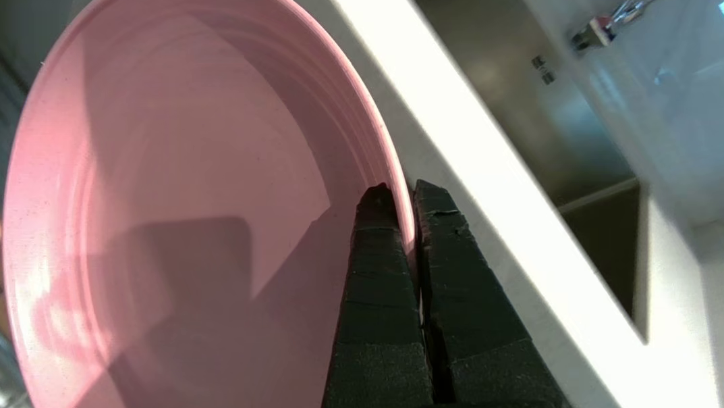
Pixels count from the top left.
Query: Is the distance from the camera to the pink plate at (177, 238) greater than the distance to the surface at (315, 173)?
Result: yep
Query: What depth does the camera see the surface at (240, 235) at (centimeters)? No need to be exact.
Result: Estimated at 19 cm.
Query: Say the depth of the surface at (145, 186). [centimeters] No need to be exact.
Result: Depth: 21 cm.
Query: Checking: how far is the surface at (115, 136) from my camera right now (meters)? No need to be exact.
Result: Approximately 0.20 m.
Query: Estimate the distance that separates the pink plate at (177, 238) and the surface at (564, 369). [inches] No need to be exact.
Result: They're about 12 in apart.
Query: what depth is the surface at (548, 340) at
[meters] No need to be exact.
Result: The surface at (548, 340) sits about 0.35 m away.
